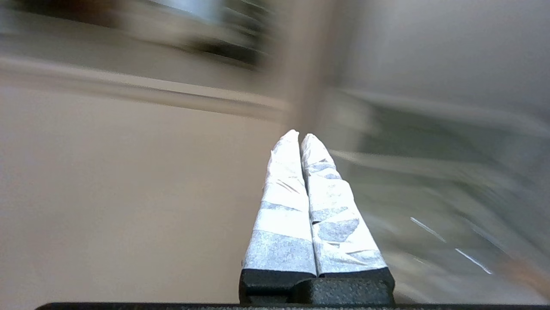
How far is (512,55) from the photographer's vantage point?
445 millimetres

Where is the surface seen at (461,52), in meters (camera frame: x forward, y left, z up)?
(0.438, -0.292, 0.169)

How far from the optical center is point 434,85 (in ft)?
1.502

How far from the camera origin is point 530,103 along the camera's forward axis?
1.588 ft

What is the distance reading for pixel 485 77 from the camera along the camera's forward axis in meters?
0.458

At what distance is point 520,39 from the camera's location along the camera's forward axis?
435 mm

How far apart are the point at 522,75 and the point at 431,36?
0.182 metres

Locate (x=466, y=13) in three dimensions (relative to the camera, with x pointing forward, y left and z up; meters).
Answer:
(0.413, -0.284, 0.217)

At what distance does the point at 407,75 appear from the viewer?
0.448 m

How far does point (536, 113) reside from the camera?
49.3cm

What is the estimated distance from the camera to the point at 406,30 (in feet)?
1.371

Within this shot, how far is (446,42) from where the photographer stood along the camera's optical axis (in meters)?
0.430

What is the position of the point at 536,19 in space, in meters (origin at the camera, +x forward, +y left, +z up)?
(0.424, -0.395, 0.213)
